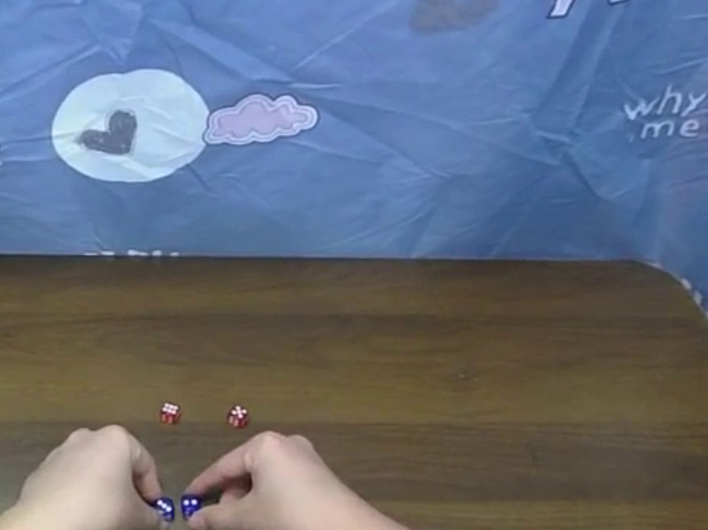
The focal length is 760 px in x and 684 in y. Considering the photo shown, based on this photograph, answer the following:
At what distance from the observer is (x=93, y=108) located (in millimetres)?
546

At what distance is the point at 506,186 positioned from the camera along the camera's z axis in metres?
0.746

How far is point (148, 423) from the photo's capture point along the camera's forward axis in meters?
0.600

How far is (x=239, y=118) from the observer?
607mm

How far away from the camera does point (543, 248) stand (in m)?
0.846

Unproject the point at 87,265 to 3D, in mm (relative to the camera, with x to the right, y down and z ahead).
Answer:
(-263, 0, 724)

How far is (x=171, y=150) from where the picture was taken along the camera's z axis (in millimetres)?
610

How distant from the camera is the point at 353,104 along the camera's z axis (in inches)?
24.84

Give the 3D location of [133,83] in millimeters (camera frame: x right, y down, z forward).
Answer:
(-159, -149, 538)

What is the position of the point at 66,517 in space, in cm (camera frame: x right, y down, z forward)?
(-16.3, 16.4, 41.1)

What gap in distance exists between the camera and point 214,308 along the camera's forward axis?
0.712 m

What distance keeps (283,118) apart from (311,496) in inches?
12.84

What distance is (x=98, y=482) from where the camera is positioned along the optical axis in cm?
44.1
